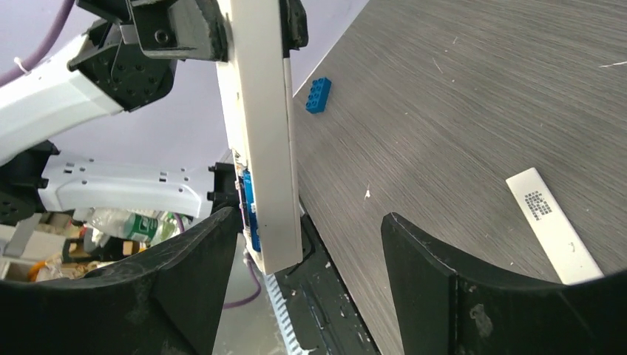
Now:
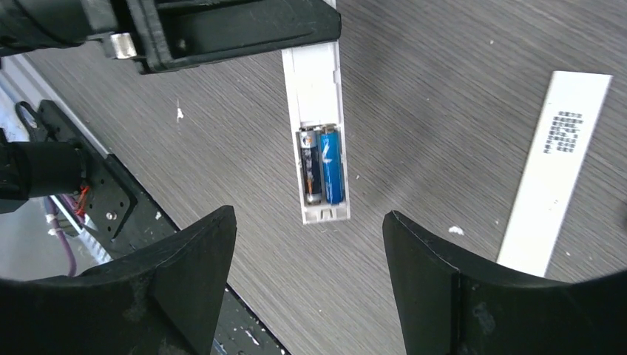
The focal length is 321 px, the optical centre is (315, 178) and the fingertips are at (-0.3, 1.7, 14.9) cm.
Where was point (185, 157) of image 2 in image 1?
[363, 224]
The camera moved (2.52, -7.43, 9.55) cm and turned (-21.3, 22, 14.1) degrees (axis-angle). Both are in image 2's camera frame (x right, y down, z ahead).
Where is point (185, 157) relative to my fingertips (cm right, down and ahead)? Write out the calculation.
Match in image 1: (363, 224)
Lens distortion: small
With the camera's turn undone = (363, 224) rotated by (21.3, -22, -14.1) degrees = (232, 105)
Shift in y = 105 - 157 = -52 px
Pixels from centre = 105 - 178 = -73 px
Depth = (focal length * move down - pixels from centre * move ahead) / shift = (321 * (-7.43) - (-73) * 9.55) / (-52) = (-2385.03 - (-697.15)) / (-52) = -1687.88 / (-52) = 32.5 cm
Right of the camera ≈ -13.3 cm
Down from the camera ≈ -2.2 cm
Offset = (right, down, depth) - fingertips = (-13.3, -2.2, 32.5) - (-0.3, 1.7, 14.9) = (-13.0, -3.9, 17.6) cm
Between the fingers? no
